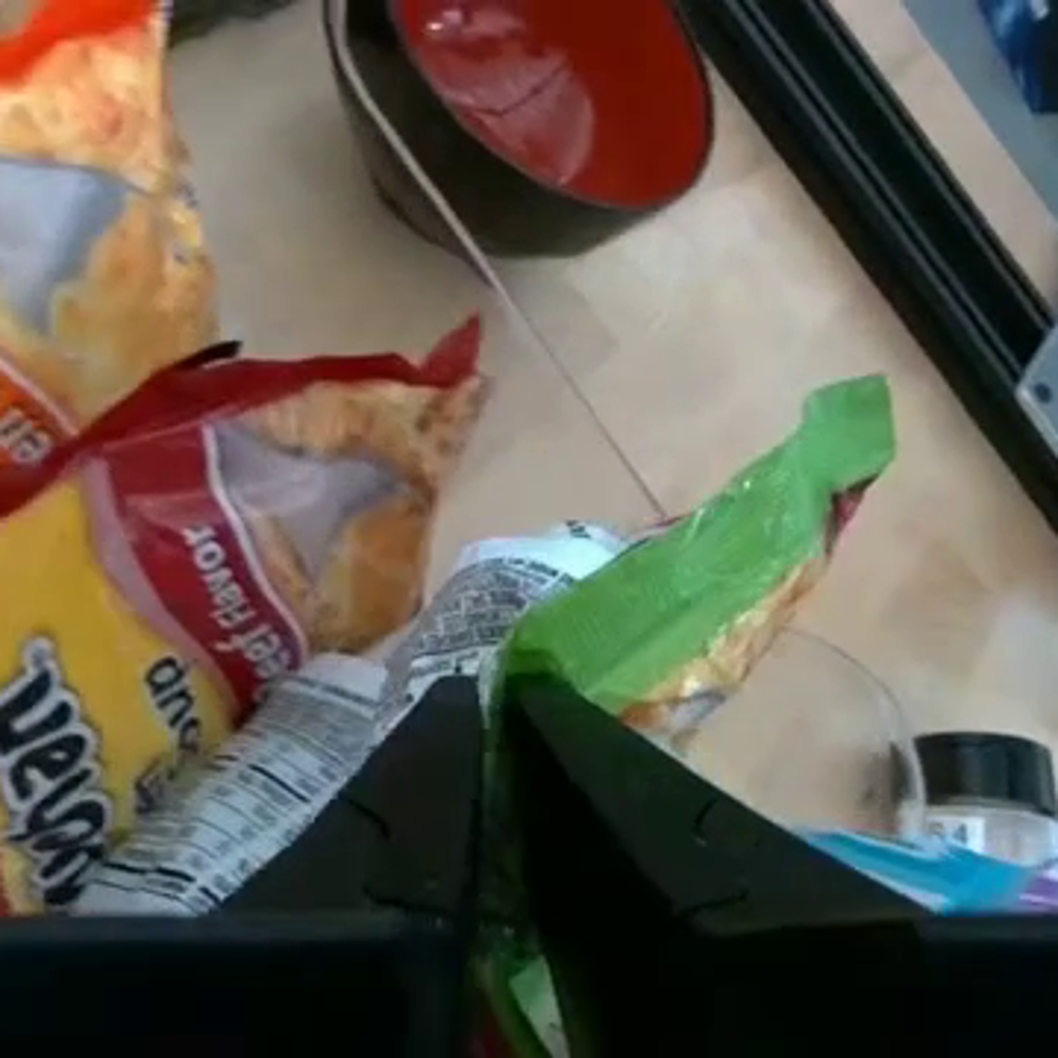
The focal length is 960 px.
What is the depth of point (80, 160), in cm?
12.8
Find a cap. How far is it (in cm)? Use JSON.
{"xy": [988, 765], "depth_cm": 29.5}
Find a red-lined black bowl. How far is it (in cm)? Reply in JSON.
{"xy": [539, 92], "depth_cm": 28.3}
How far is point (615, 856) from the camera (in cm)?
6.8
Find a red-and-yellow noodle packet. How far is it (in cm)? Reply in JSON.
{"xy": [36, 642], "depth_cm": 12.5}
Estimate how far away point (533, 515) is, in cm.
28.4
